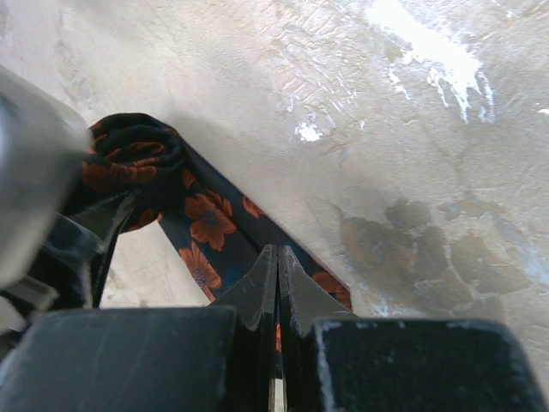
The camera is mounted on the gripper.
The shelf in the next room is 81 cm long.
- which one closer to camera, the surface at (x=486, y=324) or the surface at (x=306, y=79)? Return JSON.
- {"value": "surface at (x=486, y=324)"}
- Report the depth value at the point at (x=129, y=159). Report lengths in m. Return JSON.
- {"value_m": 0.20}
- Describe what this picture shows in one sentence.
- A dark fabric strip with orange flowers, bunched at one end, lies on a pale, stained surface, with black jaws at the bottom and a blurry grey object at the left.
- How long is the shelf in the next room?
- 81 cm
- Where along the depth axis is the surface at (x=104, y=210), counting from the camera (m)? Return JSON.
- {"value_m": 0.16}
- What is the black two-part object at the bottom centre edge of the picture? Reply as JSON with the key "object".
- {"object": "gripper"}
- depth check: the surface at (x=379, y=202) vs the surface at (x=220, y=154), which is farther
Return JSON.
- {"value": "surface at (x=220, y=154)"}
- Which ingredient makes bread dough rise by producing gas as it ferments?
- Yeast
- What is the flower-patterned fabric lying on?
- A pale, stained hard surface
